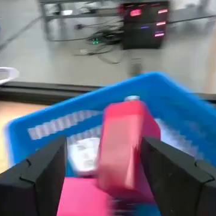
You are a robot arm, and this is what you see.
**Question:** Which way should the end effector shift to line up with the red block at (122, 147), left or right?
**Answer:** Right for the red block at (122, 147).

